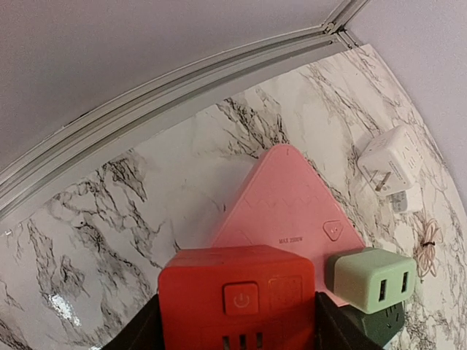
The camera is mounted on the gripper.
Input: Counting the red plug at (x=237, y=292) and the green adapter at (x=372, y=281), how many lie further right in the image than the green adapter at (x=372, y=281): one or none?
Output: none
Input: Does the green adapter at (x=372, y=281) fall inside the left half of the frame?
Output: no
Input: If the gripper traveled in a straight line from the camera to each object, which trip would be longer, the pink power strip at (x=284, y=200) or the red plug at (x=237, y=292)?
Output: the pink power strip
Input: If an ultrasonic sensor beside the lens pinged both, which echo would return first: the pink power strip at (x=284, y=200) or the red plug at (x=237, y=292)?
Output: the red plug
